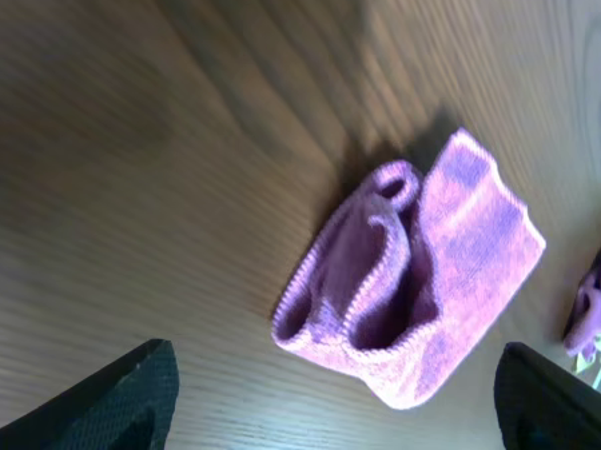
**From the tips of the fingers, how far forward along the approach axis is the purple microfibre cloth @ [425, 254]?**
Approx. 8.8 centimetres.

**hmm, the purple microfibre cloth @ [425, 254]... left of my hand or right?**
Right.

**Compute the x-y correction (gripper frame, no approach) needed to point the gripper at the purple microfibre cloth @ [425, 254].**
Right by 4.1 centimetres / down by 2.7 centimetres.

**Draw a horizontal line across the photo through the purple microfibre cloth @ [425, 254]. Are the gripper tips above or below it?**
Below.

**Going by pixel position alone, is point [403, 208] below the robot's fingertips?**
No.

